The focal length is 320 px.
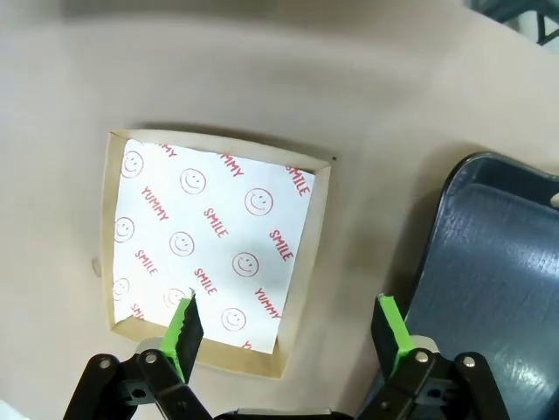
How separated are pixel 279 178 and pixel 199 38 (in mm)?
106

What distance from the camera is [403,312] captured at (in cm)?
20.4

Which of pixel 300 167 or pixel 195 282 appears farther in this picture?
pixel 195 282

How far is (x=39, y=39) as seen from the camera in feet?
0.60

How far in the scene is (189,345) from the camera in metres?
0.12

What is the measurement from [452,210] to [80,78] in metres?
0.28

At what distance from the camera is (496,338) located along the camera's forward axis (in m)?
0.20

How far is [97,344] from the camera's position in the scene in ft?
0.80

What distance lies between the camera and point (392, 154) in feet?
0.61

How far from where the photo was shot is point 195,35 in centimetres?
17.8

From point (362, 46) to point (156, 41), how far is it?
0.14m

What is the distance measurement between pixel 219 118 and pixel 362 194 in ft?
0.33

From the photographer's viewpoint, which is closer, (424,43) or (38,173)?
(424,43)

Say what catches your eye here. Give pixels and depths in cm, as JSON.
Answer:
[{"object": "empty box", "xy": [210, 245], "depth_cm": 20.4}]

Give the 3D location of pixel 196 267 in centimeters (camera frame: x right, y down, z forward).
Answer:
(-5.7, 3.4, 20.8)

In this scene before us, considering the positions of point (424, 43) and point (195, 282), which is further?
point (195, 282)

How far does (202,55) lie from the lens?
18.1cm

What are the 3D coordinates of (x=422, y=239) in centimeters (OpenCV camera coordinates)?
(9.3, 1.4, 19.5)
